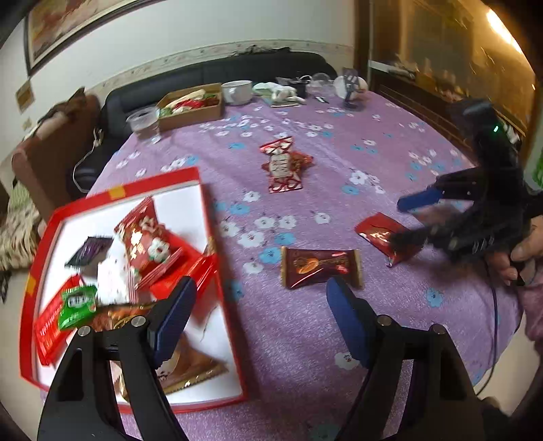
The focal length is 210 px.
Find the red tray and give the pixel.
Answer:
(204, 223)

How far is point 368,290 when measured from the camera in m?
0.166

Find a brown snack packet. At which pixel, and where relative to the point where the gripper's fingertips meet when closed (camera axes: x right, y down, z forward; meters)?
(321,266), offset (0.053, 0.004, 0.045)

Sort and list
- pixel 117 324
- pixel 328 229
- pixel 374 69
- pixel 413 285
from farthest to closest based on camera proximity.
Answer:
pixel 374 69
pixel 328 229
pixel 413 285
pixel 117 324

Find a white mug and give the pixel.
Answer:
[238,92]

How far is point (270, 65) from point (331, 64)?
0.662 metres

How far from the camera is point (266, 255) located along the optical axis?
20.1cm

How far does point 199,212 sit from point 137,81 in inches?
66.09

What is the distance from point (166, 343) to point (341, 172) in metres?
0.296

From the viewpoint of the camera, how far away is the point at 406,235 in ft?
0.514

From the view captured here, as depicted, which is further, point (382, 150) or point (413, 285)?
point (382, 150)

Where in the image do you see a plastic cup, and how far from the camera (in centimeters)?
[144, 122], 36.4 centimeters

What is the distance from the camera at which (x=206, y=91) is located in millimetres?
608

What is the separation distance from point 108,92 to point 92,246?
1.854 m

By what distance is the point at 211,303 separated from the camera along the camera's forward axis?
6.49 inches

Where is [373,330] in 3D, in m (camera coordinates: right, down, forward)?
(0.043, 0.042, 0.065)

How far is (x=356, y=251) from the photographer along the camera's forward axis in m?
0.187

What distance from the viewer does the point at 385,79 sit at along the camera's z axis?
39.38 inches

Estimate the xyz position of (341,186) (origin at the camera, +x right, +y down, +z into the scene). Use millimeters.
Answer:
(108, -49, 266)

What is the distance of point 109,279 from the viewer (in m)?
0.146

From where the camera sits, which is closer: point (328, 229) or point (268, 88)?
point (328, 229)

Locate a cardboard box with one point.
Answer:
(192,107)
